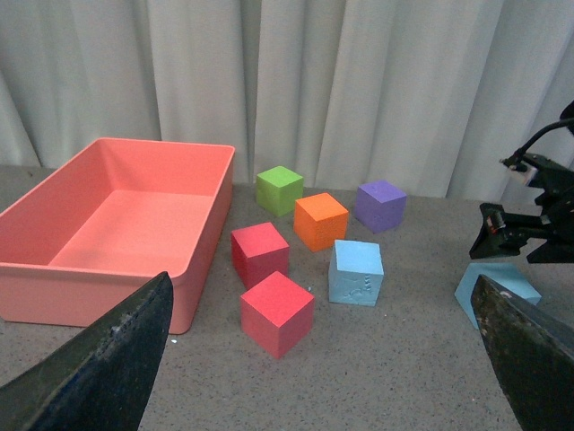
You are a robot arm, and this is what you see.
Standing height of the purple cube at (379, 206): 6.3cm
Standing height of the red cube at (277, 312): 5.8cm
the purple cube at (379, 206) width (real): 8.4cm
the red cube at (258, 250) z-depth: 45.7cm
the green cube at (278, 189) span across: 8.1cm
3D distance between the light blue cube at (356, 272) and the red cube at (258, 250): 12.5cm
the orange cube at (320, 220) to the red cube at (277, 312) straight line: 18.5cm
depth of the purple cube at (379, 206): 57.6cm
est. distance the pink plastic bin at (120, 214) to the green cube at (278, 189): 27.3cm
